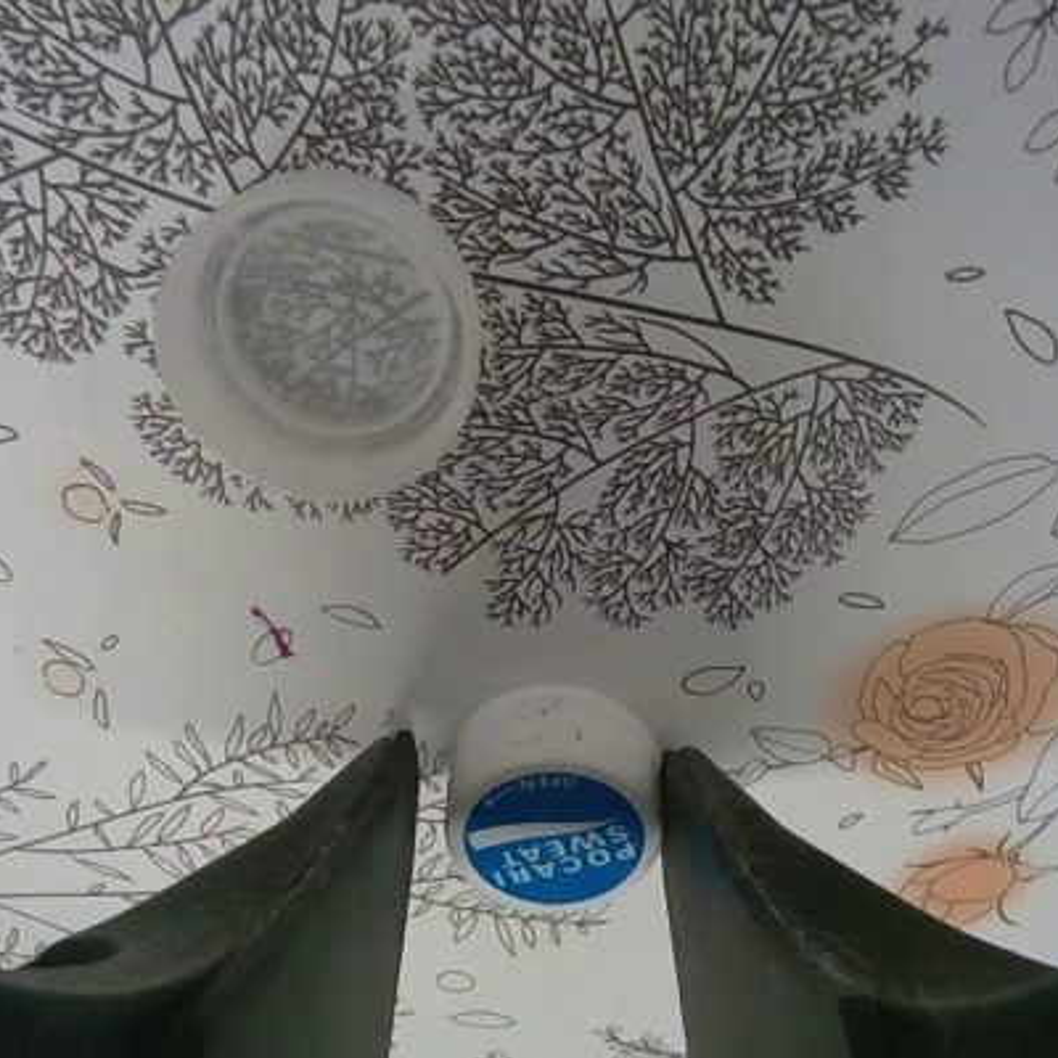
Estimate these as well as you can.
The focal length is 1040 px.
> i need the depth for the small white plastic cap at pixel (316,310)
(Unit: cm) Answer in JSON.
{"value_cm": 11.5}
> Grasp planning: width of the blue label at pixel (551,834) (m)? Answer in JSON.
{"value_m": 0.024}
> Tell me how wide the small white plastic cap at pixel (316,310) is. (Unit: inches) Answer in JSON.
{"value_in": 1.4}
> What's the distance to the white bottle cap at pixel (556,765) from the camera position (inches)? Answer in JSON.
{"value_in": 5.3}
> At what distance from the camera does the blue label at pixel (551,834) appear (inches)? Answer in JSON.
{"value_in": 5.4}
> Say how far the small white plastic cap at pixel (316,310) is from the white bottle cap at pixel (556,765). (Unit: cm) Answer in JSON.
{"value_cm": 6.2}
